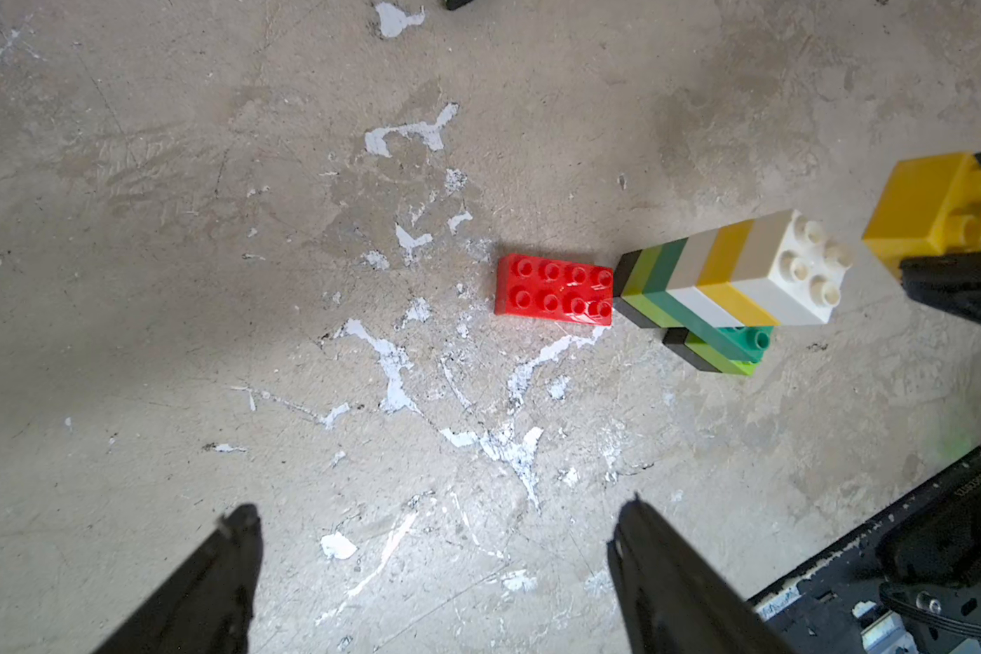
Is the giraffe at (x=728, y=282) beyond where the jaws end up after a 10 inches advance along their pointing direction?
No

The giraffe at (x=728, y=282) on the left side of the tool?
No

